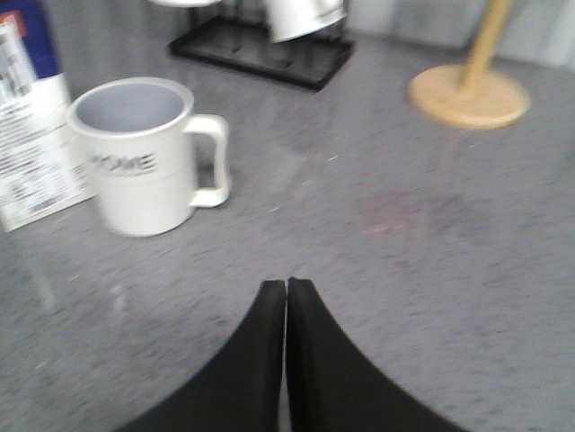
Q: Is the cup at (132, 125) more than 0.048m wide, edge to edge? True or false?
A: true
